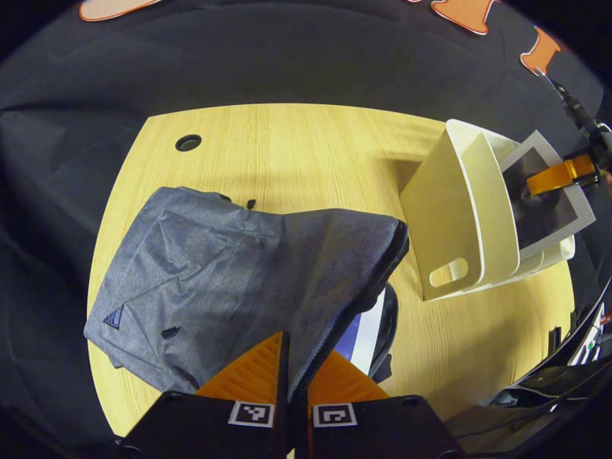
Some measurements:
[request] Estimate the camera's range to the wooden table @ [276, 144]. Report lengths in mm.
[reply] 459 mm.
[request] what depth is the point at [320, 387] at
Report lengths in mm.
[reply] 83 mm.
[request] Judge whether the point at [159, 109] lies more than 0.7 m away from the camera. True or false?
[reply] False.
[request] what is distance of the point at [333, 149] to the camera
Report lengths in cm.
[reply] 47 cm.
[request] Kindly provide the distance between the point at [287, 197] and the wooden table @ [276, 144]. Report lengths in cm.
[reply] 15 cm.
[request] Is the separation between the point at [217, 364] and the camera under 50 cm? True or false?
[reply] True.
